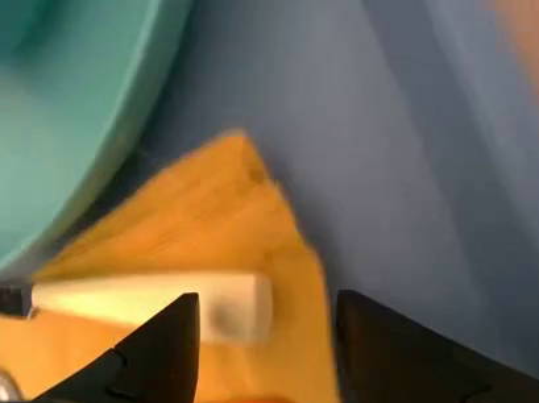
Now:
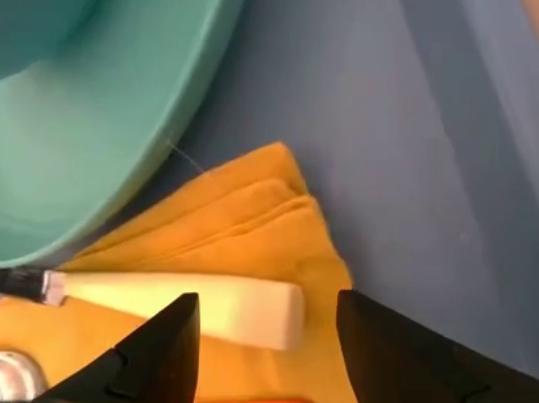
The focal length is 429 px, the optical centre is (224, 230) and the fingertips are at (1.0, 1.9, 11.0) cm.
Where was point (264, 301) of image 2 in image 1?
[234, 296]
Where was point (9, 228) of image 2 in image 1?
out of view
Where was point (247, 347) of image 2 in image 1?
[219, 346]
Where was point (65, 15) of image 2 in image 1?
[16, 15]
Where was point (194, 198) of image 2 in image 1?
[157, 195]
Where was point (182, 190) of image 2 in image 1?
[145, 187]
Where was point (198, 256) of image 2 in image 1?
[166, 254]
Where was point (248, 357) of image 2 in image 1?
[221, 357]
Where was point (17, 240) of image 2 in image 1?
out of view
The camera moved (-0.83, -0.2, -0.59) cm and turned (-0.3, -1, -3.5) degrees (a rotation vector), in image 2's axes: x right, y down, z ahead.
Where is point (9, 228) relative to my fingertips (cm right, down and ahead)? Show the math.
Same point in image 1: out of view, so can't triangulate
Estimated depth: about 19.8 cm
Right of the camera = (x - centre x) * depth / focal length = (9 - 224) * 19.8 / 429 = -9.9 cm
Down from the camera = (y - centre y) * depth / focal length = (228 - 230) * 19.8 / 429 = -0.1 cm
Offset = (right, down, depth) - fingertips = (-9.9, -0.1, 19.8) - (1.0, 1.9, 11.0) = (-10.9, -2.0, 8.8) cm
If I closed now, would that point be between the fingertips? no
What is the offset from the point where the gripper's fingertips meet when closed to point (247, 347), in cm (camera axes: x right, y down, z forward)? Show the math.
Same point in image 1: (219, 346)
Lens distortion: small
With the camera's turn undone = (219, 346) rotated by (0.3, 1, 3.5) degrees = (219, 343)
Disparity in x = 219 - 247 = -28 px
Pixels from centre = 219 - 224 = -5 px
Depth = (focal length * move right - pixels from centre * move ahead) / disparity = (429 * (-0.83) - (-5) * (-0.59)) / (-28) = (-356.07 - 2.95) / (-28) = -359.02 / (-28) = 12.8 cm
Right of the camera = (x - centre x) * depth / focal length = (247 - 224) * 12.8 / 429 = 0.7 cm
Down from the camera = (y - centre y) * depth / focal length = (347 - 230) * 12.8 / 429 = 3.5 cm
Offset = (right, down, depth) - fingertips = (0.7, 3.5, 12.8) - (1.0, 1.9, 11.0) = (-0.3, 1.6, 1.8) cm
If I closed now, would that point be between the fingertips? no
